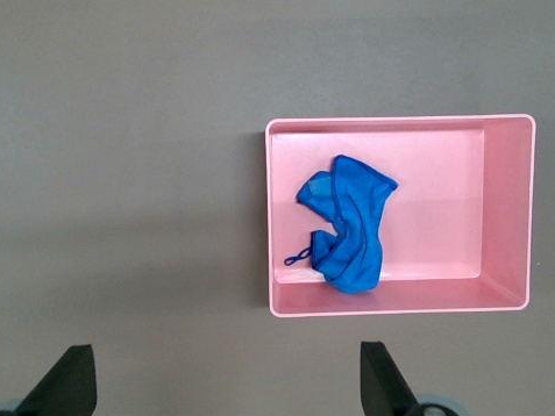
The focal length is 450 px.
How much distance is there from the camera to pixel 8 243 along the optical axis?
2.052ft

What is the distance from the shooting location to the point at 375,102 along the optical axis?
62.3 centimetres

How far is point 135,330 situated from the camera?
65.4 centimetres

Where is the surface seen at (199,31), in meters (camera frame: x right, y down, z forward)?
(-0.106, -0.240, 0.596)

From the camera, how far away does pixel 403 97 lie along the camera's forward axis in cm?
62.4

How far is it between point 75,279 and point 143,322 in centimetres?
11.6

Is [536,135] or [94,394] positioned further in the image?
[536,135]

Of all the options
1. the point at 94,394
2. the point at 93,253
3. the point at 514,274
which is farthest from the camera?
the point at 93,253

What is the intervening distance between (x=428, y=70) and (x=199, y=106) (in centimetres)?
32.0

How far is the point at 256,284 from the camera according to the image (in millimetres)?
653

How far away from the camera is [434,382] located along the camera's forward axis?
0.69m

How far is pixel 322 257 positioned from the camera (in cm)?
63.6

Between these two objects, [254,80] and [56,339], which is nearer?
[254,80]

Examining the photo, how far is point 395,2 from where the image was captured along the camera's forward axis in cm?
60.4

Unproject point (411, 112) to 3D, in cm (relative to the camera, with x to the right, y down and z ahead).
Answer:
(18.5, -13.4, 62.8)

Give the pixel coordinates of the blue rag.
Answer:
(348, 228)

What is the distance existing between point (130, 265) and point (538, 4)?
672 millimetres

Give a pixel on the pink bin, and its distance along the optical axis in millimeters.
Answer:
(441, 199), 646 millimeters

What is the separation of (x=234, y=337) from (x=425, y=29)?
511mm
